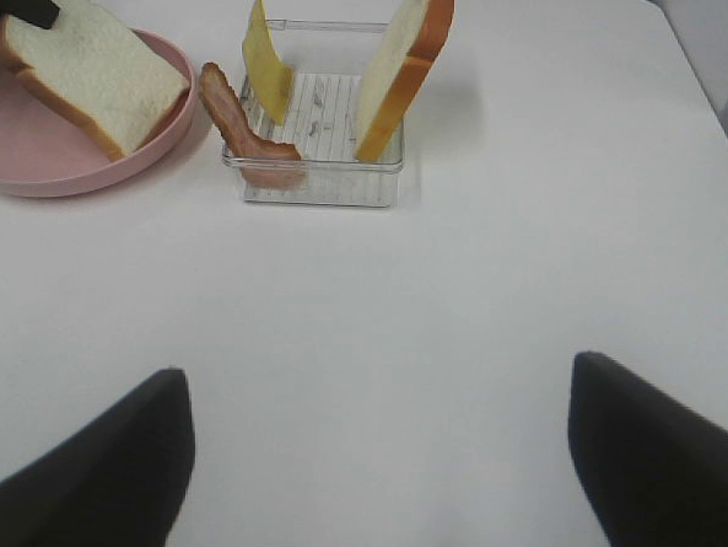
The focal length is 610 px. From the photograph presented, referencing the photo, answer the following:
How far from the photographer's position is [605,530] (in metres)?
0.109

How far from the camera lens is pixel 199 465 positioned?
35.5 centimetres

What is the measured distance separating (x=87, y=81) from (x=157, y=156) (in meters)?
0.076

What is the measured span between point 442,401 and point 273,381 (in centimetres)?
10.5

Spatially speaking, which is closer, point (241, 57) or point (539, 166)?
point (539, 166)

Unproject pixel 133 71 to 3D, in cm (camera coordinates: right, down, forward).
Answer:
(-19.1, -16.7, 50.8)

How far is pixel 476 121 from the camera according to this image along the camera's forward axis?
1.762 feet

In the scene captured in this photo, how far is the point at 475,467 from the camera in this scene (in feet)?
1.155

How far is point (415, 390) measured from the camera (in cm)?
38.1

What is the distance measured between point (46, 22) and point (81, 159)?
10.4 cm

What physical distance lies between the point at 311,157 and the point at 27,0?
9.11 inches

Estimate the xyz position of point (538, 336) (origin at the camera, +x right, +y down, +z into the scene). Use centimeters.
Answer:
(11.4, 4.1, 40.4)

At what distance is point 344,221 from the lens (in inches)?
18.37

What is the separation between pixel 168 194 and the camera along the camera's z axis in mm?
484

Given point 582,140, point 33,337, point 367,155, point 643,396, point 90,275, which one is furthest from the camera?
point 582,140

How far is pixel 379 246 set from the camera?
45.1 centimetres

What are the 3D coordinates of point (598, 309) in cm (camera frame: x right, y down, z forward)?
(15.9, 2.4, 41.7)

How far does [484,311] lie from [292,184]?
17.0 centimetres

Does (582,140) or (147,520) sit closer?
(147,520)

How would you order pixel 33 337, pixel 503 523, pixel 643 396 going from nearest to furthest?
pixel 643 396 < pixel 503 523 < pixel 33 337

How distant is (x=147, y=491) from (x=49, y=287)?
14.87 inches

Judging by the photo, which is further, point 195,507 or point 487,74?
point 487,74

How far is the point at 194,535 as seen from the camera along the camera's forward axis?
1.092ft
